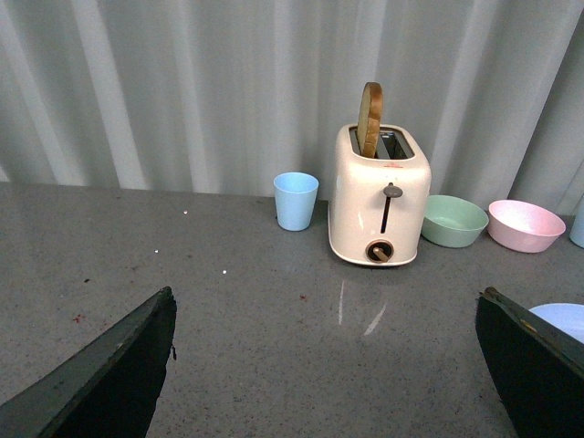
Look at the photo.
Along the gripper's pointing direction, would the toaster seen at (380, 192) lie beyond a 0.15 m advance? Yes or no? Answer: yes
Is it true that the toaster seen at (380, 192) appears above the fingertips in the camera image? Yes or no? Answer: yes
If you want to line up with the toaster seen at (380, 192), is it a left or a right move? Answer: right
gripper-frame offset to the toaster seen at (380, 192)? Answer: right: 0.109 m, down: 0.135 m and forward: 0.362 m
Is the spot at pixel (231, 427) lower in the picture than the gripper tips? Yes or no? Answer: yes
